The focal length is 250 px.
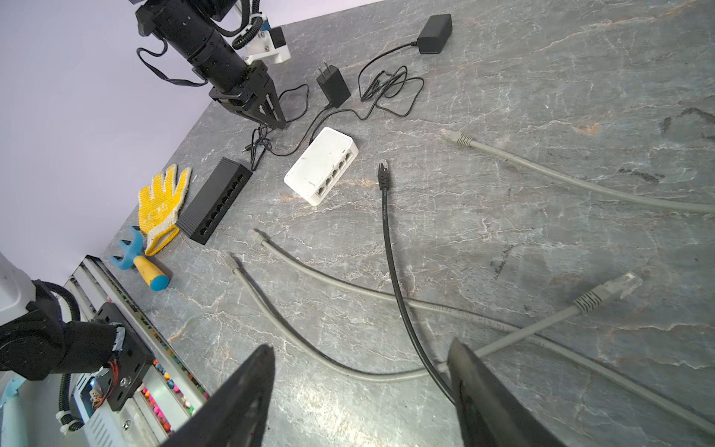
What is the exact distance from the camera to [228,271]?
370 millimetres

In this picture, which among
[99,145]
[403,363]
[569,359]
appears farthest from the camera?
[99,145]

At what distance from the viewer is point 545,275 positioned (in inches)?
8.42

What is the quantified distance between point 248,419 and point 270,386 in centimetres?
1.6

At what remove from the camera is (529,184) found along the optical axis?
25.1 centimetres

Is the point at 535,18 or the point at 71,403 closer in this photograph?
the point at 535,18

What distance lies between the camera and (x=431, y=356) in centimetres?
22.1

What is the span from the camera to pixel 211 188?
0.44m

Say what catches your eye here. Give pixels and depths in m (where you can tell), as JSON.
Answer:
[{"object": "grey cable", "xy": [445, 309]}, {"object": "smooth black cable", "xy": [390, 263]}, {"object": "boxy white plastic switch", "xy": [321, 166], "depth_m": 0.351}]

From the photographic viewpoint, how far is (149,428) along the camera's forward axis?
0.31 meters

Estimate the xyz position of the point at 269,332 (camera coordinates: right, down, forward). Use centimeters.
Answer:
(-10.9, 13.1, 29.7)

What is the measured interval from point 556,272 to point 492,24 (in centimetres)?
34.8

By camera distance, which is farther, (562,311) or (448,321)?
(448,321)

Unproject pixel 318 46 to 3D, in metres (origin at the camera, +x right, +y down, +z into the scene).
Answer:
(-0.095, -0.351, 0.559)

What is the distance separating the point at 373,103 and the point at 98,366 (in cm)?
54.3

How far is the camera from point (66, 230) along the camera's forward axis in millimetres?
542

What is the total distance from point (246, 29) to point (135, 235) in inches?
16.27

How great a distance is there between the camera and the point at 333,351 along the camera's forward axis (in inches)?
10.16
